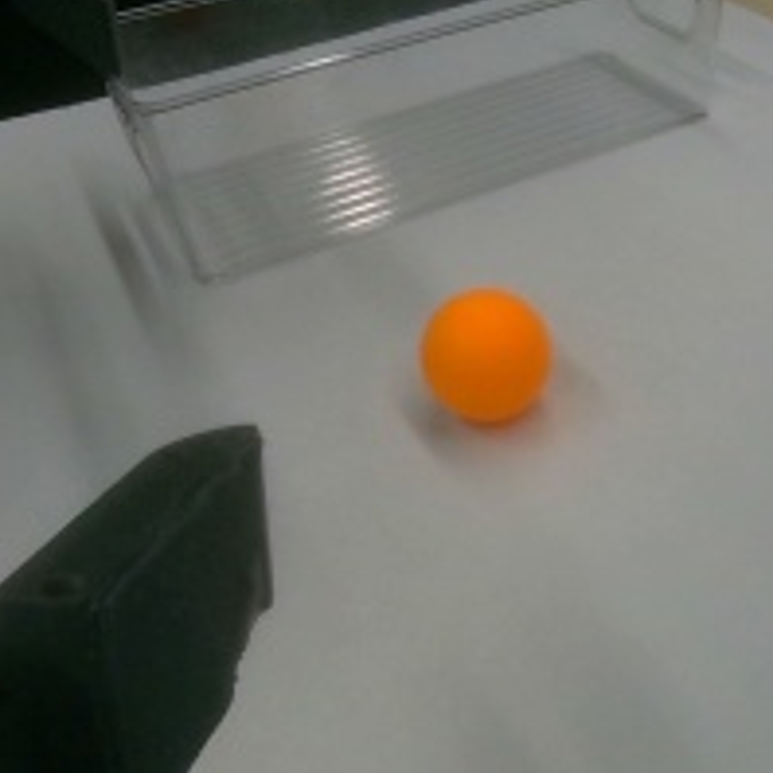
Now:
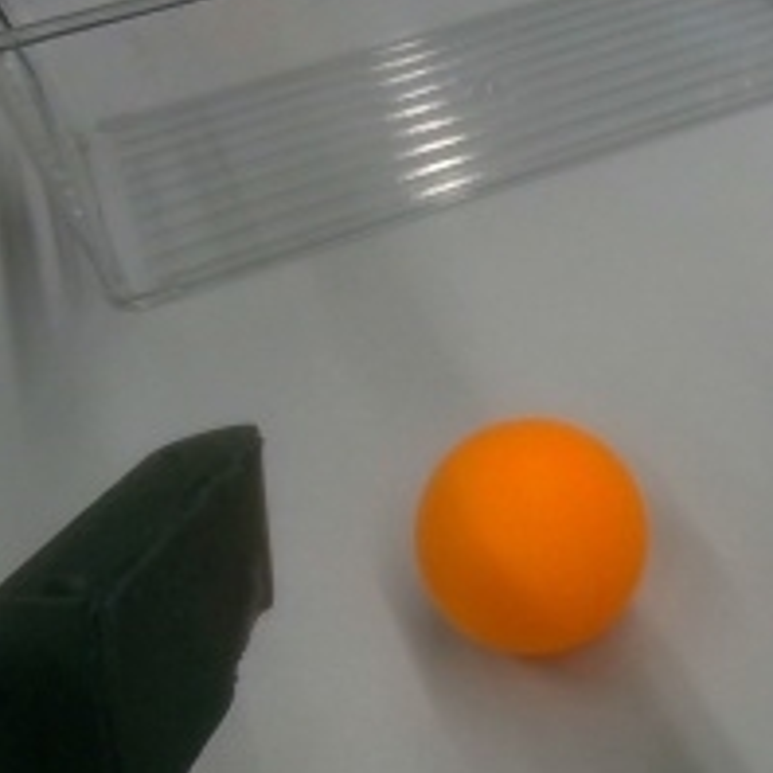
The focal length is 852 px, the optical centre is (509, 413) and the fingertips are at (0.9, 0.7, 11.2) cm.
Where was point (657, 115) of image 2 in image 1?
[556, 154]
